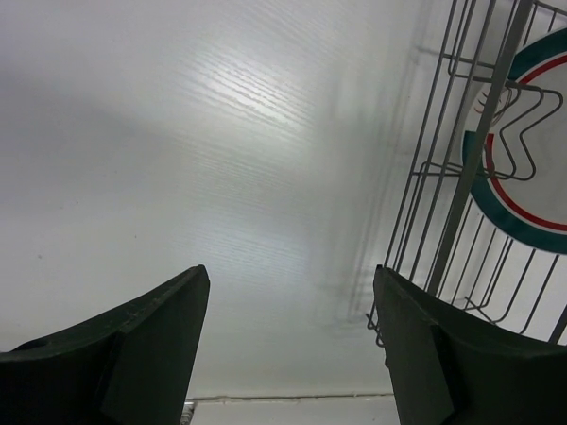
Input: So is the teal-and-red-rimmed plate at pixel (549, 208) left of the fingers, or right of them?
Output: right
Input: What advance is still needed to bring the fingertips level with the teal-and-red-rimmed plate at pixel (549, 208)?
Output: 6.4 in
